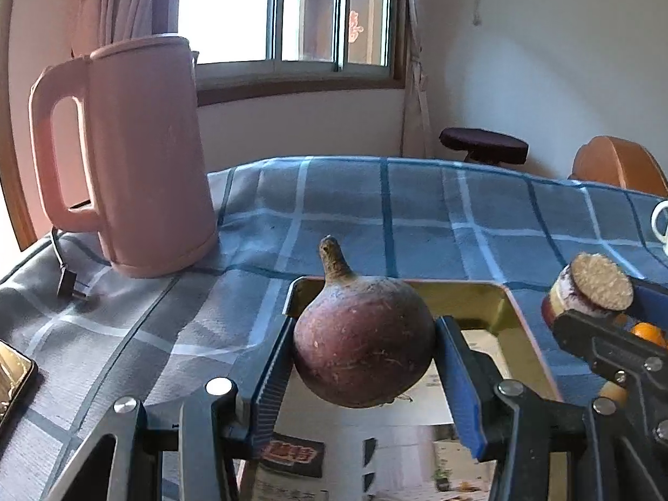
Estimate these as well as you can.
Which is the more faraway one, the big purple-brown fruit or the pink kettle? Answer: The pink kettle.
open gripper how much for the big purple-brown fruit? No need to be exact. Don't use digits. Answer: Four centimetres.
